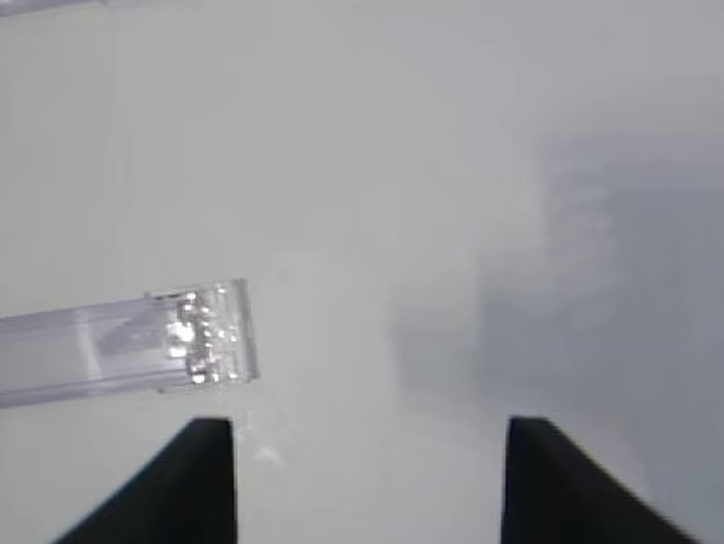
The additional distance from the camera to the point at 236,323, beyond the point at 201,529, is 218 mm.
The point at 560,94 sits 307 mm from the camera.
The depth of the point at 357,288 is 311 mm.
The distance between the lens and the point at 184,362 is 316 mm.
